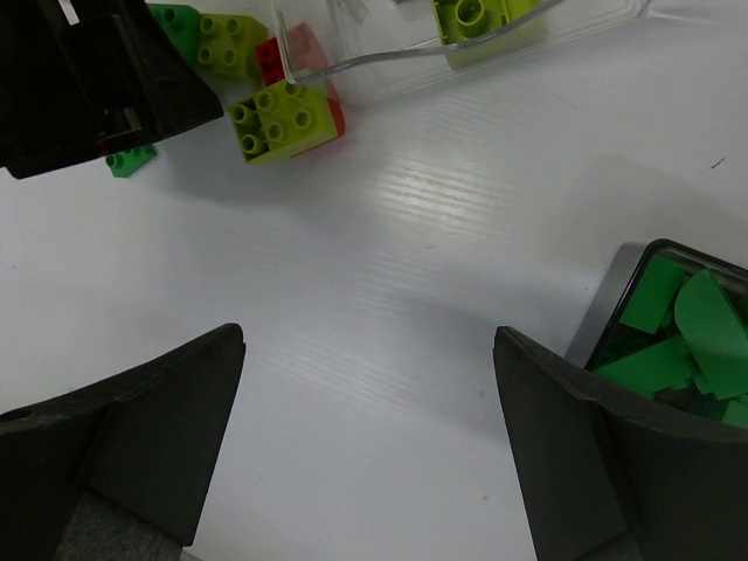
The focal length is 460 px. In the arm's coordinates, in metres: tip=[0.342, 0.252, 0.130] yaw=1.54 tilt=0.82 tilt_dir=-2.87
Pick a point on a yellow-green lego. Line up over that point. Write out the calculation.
Yellow-green lego: pixel (229, 37)
Going straight down, the gripper lands at: (438, 293)
Offset right in the image ≈ -0.112 m
Offset up in the image ≈ 0.141 m
Image right, in the arm's axes = (cos(yaw), sin(yaw)) = (cos(1.54), sin(1.54)) = (0.031, 1.000)
Image up, in the arm's axes = (-sin(yaw), cos(yaw)) = (-1.000, 0.031)
Move = offset right × image right + offset up × image up = -0.112 × (0.031, 1.000) + 0.141 × (-1.000, 0.031) = (-0.144, -0.108) m
Goal = tip + move = (0.342, 0.252) + (-0.144, -0.108) = (0.198, 0.144) m
Length of the move = √((-0.144)² + (-0.108)²) = 0.180 m
Lined up before the move (within 0.02 m)? 0.180 ≥ 0.02, so no
